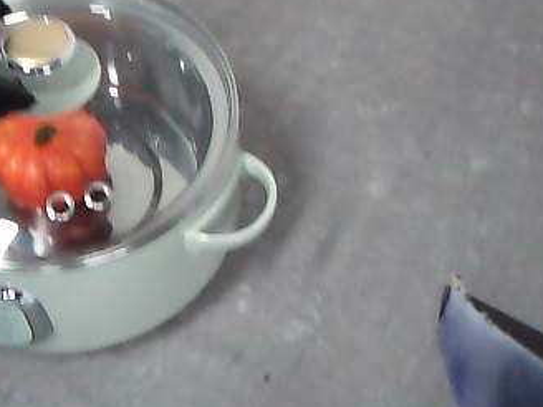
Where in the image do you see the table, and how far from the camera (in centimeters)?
[418,146], 64.0 centimeters

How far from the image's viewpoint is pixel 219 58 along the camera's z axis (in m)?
0.491

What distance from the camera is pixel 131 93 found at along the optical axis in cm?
56.8

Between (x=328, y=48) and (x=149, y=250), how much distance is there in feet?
1.125

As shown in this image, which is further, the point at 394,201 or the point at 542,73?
the point at 542,73

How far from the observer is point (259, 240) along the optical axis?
57.7cm

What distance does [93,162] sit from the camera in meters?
0.491

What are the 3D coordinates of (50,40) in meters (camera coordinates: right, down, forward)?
(-0.126, -0.093, 0.412)

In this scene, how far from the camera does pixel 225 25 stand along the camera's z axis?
2.291ft

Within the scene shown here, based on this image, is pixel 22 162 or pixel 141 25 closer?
pixel 22 162

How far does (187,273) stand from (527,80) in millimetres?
383

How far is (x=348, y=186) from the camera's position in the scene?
0.613 meters

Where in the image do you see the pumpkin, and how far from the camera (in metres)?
(47, 149), 0.478 metres

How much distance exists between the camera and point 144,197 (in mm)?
554

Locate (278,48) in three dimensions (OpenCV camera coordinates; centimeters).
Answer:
(0.7, -14.3, 68.8)

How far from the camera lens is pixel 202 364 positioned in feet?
1.703

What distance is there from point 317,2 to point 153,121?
243 millimetres

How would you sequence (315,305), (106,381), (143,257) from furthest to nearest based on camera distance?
(315,305) > (106,381) > (143,257)

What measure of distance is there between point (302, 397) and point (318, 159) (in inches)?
7.88
